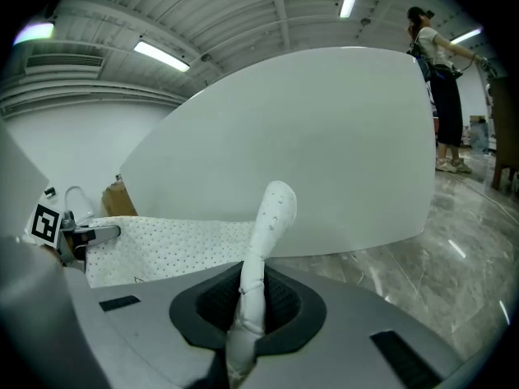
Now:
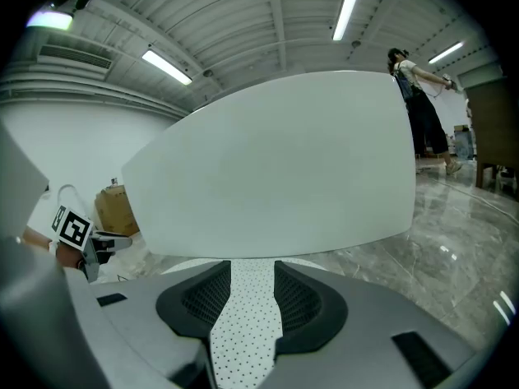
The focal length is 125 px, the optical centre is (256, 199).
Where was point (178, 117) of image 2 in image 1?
[177, 104]
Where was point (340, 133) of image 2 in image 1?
[352, 122]
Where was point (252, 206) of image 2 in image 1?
[250, 207]
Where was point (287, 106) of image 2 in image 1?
[286, 89]
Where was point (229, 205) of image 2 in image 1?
[226, 205]
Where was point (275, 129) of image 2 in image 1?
[273, 118]
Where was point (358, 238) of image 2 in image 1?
[365, 241]
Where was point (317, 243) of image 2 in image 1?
[320, 245]
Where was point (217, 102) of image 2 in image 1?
[204, 90]
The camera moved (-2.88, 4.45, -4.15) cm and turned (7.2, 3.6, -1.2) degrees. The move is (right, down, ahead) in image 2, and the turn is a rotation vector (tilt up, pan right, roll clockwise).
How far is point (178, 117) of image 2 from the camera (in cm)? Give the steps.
Match in image 1: (177, 104)
Lens distortion: too large to triangulate
Estimated depth ≈ 284.5 cm
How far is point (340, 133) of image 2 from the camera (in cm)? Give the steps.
Match in image 1: (352, 122)
Lens distortion: too large to triangulate
Estimated depth ≈ 27.9 cm
